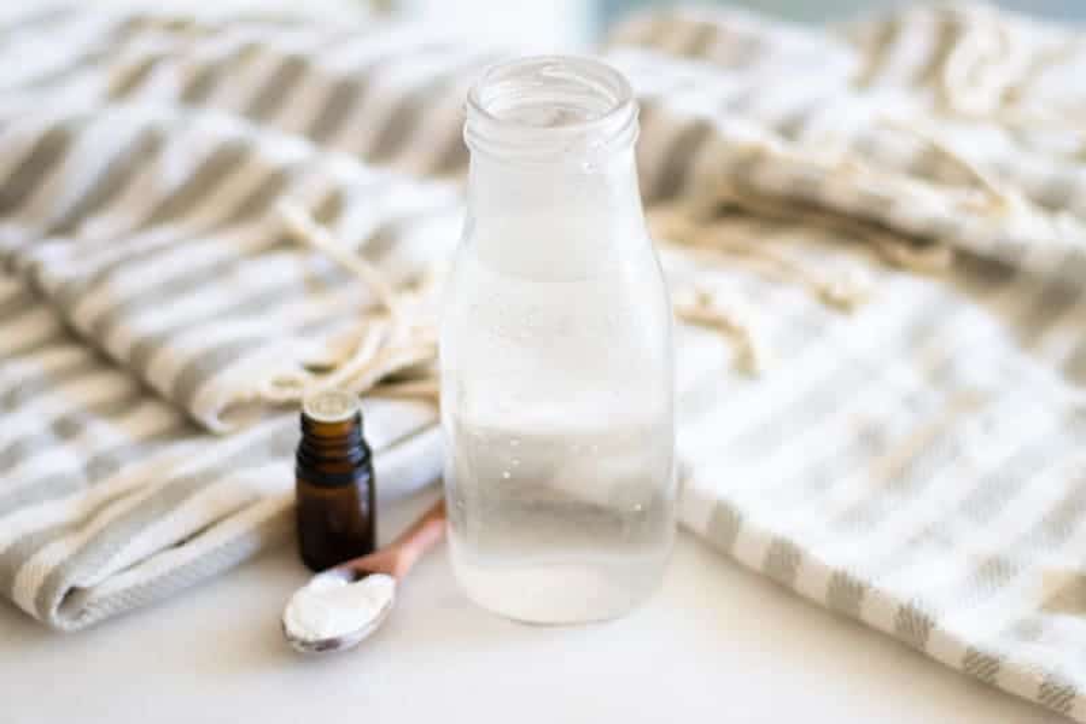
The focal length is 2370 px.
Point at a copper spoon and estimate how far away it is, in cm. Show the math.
Pixel: (378, 564)
Edges: (306, 652), (444, 501)
Apparent span = sqrt((444 - 306)**2 + (652 - 501)**2) = 205 px
Real span ~ 5.9 cm
Depth = focal length * real span / apparent span = 2370 * 5.9 / 205 = 68.2 cm
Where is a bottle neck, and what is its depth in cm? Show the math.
Pixel: (557, 189)
Edges: (469, 189), (637, 190)
Apparent span = sqrt((637 - 469)**2 + (190 - 189)**2) = 168 px
Real span ~ 4.4 cm
Depth = focal length * real span / apparent span = 2370 * 4.4 / 168 = 62.1 cm
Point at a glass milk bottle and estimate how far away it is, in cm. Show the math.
Pixel: (555, 355)
Edges: (551, 57), (564, 620)
Apparent span = sqrt((564 - 551)**2 + (620 - 57)**2) = 563 px
Real span ~ 15.4 cm
Depth = focal length * real span / apparent span = 2370 * 15.4 / 563 = 64.8 cm
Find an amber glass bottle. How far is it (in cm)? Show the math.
Pixel: (334, 482)
Edges: (331, 391), (335, 564)
Apparent span = sqrt((335 - 331)**2 + (564 - 391)**2) = 173 px
Real span ~ 4.9 cm
Depth = focal length * real span / apparent span = 2370 * 4.9 / 173 = 67.1 cm
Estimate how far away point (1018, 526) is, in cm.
68.7
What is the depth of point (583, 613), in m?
0.667
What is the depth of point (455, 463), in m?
0.663
